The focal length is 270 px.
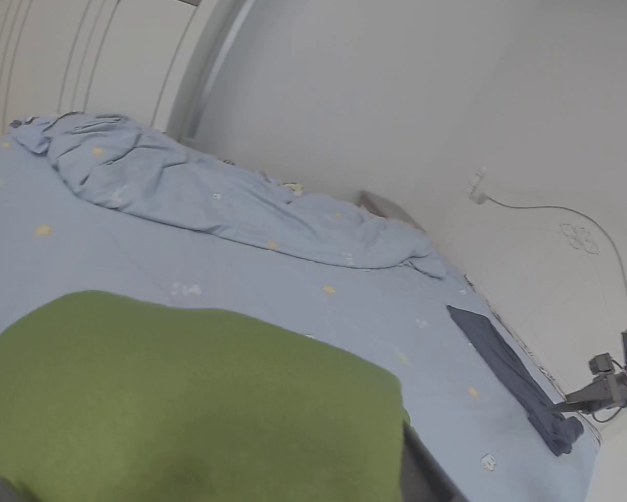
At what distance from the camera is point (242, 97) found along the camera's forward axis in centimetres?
137.5

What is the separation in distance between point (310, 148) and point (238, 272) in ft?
4.225

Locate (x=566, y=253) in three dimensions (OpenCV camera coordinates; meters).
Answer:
(1.115, -0.014, 0.848)

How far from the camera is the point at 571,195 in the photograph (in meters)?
0.868

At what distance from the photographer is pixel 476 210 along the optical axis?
1.342 meters

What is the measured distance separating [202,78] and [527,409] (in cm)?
197.0

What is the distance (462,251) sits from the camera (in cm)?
137.5

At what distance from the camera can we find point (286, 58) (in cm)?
129.9

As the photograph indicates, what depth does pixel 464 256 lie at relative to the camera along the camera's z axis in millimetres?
1356

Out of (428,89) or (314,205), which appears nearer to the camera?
(314,205)

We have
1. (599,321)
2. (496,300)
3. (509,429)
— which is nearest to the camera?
(509,429)

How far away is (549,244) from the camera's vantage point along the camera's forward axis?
3.050 ft

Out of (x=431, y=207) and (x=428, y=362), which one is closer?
(x=428, y=362)

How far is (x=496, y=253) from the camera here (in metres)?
1.178

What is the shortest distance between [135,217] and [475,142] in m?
1.838

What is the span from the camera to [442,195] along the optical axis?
164.6 cm

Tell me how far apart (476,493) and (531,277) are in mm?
1072

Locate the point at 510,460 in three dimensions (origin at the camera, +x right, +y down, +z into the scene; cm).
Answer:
(41.3, 46.0, 36.8)

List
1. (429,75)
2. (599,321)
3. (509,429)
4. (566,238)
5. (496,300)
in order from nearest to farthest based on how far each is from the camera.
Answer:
(509,429)
(599,321)
(566,238)
(496,300)
(429,75)

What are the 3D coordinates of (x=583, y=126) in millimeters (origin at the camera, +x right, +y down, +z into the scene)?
(1293, -669, 827)

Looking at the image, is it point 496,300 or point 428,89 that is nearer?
point 496,300

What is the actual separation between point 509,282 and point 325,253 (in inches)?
38.89

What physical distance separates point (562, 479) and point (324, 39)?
2079 mm
